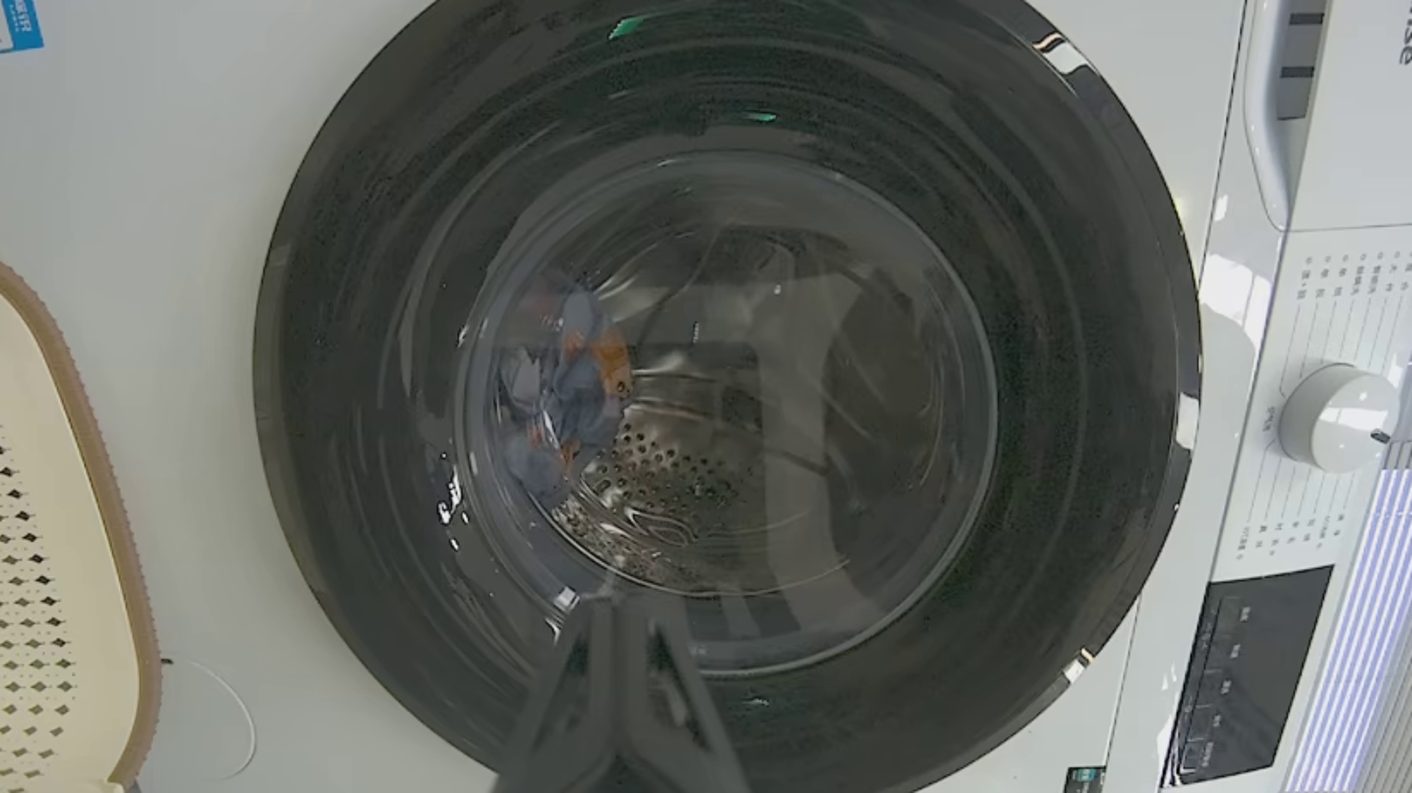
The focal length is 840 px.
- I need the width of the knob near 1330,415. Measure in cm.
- ~5.2 cm
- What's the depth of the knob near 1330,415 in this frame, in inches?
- ~15.5 in
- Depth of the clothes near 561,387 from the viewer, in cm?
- ~53.2 cm
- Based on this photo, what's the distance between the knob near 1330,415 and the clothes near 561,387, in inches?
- ~16.1 in
